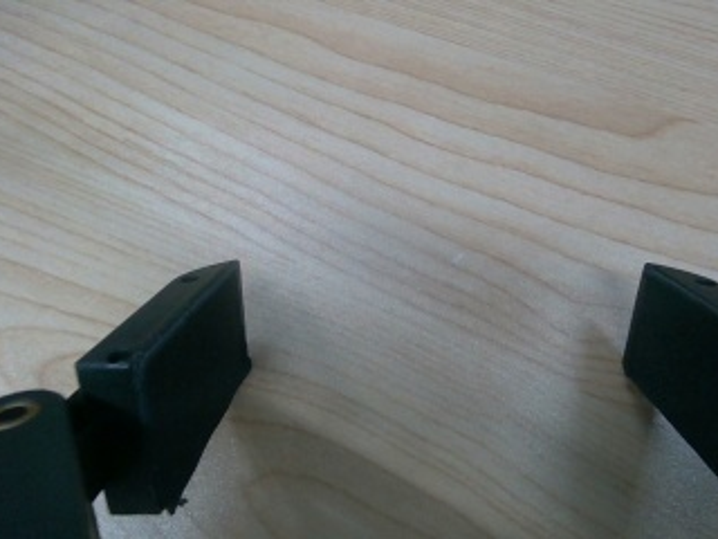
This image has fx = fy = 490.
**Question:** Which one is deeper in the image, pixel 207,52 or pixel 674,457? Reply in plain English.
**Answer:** Looks like pixel 207,52.

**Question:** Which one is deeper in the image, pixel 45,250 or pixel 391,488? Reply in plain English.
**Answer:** Looks like pixel 45,250.

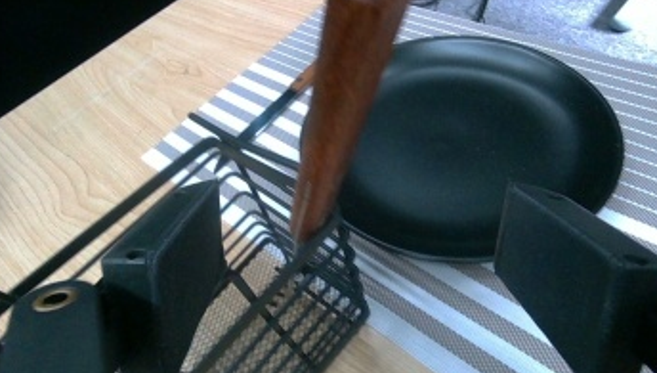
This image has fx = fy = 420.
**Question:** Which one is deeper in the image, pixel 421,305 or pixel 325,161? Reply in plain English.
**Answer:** Looks like pixel 421,305.

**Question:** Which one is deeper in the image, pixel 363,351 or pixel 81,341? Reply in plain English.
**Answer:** Looks like pixel 363,351.

